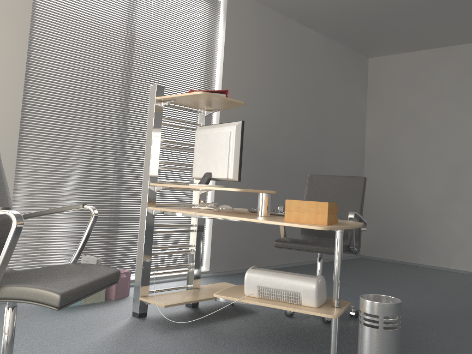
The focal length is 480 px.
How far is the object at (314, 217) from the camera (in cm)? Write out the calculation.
Opposite edges: (284, 217), (337, 219)
Actual span ≈ 28.9 cm
Span in pixels = sqrt((337 - 284)^2 + (219 - 217)^2) = 53 px
Distance from the camera = focal length * actual span / span in pixels = 480 * 28.9 / 53 = 261.7 cm
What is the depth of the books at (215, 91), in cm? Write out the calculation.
Opposite edges: (188, 92), (228, 92)
Actual span ≈ 28.1 cm
Span in pixels = 228 - 188 = 40 px
Distance from the camera = focal length * actual span / span in pixels = 480 * 28.1 / 40 = 337.2 cm
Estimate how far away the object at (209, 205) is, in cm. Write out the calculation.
Opposite edges: (196, 204), (219, 208)
Actual span ≈ 16.4 cm
Span in pixels = sqrt((219 - 196)^2 + (208 - 204)^2) = 23 px
Distance from the camera = focal length * actual span / span in pixels = 480 * 16.4 / 23 = 342.3 cm
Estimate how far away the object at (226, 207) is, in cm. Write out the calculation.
Opposite edges: (218, 207), (232, 207)
Actual span ≈ 11.1 cm
Span in pixels = 232 - 218 = 14 px
Distance from the camera = focal length * actual span / span in pixels = 480 * 11.1 / 14 = 380.6 cm
